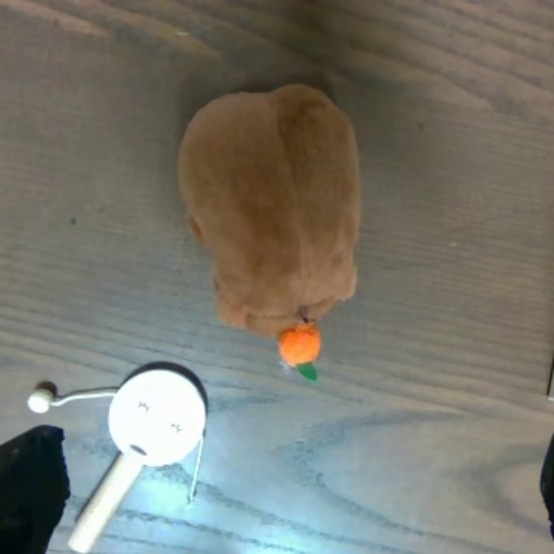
pre-approach end effector alignment for the brown plush toy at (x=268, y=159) (cm; positive means right and up): (-1.1, 2.8)
end effector lateral offset to the small orange tuft at (x=299, y=339) (cm; positive means right): 0.1
the small orange tuft at (x=299, y=339) forward separation from the gripper tips along the gripper's axis (cm): 12.7
